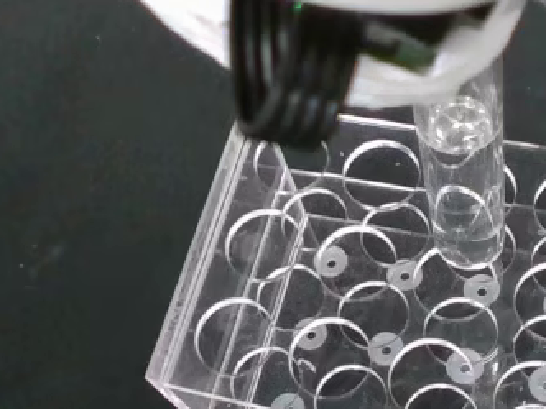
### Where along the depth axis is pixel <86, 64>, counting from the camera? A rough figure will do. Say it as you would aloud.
thirty-eight centimetres

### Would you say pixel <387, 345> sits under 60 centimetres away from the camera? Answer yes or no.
yes

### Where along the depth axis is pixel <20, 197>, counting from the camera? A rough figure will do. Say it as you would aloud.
thirty-six centimetres

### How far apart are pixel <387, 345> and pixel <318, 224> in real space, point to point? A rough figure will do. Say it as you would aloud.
five centimetres

